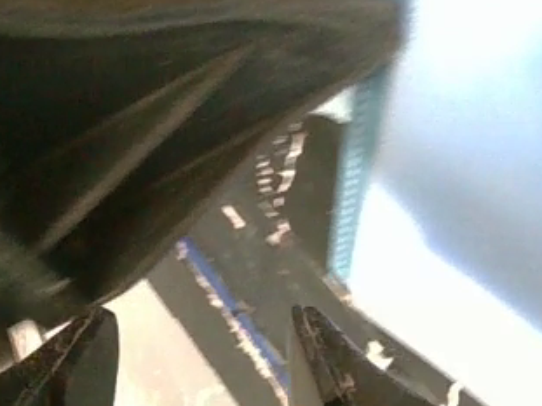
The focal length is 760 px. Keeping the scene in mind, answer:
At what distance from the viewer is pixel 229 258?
293mm

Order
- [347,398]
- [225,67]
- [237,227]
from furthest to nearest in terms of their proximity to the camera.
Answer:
[237,227], [225,67], [347,398]

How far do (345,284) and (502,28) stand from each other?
10.3 centimetres

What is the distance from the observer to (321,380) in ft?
0.328

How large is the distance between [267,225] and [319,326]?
131mm

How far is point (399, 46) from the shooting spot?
5.67 inches

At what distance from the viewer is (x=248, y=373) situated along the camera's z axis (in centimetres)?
31.3

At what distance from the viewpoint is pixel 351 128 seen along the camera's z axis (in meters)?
0.182

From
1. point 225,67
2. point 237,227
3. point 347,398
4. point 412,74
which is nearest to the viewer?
point 347,398

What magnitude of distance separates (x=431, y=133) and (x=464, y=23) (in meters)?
0.026

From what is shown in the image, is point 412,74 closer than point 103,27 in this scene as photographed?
No

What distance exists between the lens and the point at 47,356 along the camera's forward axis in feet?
0.359

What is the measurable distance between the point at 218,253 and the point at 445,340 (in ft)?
0.420

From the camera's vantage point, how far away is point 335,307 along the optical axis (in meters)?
0.239

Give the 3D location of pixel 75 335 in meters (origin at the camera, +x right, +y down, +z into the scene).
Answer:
(-0.032, 0.021, 0.120)

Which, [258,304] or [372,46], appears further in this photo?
[258,304]

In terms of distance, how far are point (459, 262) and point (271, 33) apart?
75 millimetres

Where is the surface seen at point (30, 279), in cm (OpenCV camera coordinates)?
(-3.8, 1.2, 11.7)

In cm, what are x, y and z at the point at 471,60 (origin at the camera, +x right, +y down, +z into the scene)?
(3.7, -2.7, 14.5)

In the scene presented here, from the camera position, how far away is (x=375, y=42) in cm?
13.9

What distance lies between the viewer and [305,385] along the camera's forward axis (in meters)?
0.117

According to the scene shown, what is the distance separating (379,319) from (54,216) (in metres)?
0.121
